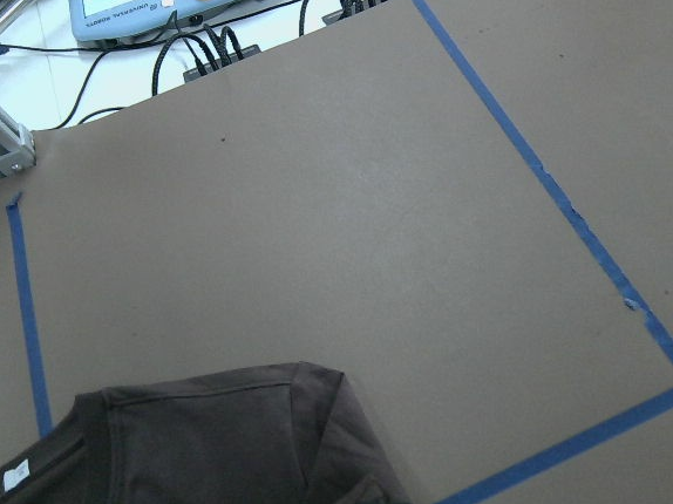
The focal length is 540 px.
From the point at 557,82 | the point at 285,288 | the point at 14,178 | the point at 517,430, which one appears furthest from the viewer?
the point at 14,178

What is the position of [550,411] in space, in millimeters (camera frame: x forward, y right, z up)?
(335, 132, -99)

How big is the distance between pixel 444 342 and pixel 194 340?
0.175 metres

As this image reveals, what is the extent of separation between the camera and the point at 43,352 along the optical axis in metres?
0.399

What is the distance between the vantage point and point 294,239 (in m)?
0.412

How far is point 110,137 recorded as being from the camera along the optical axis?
0.480 metres

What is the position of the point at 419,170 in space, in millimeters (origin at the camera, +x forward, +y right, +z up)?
(424, 65, 64)

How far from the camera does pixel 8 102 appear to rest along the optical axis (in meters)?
0.668

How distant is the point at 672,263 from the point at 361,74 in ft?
0.933

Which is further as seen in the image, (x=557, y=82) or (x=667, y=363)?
(x=557, y=82)

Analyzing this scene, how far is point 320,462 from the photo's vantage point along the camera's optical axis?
1.107ft

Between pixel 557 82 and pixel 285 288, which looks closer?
pixel 285 288

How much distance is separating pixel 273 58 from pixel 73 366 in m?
0.310

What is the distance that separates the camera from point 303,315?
38.5 centimetres

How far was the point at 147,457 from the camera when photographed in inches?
14.01

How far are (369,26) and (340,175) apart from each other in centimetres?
16.5

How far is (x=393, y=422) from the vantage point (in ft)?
1.134

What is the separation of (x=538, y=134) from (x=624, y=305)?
0.148m

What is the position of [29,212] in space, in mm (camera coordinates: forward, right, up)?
(455, -258, 33)

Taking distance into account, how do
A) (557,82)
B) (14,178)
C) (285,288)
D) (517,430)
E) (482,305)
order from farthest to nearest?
(14,178) → (557,82) → (285,288) → (482,305) → (517,430)

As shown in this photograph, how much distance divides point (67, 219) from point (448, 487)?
355 millimetres

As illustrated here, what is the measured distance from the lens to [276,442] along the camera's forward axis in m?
0.349
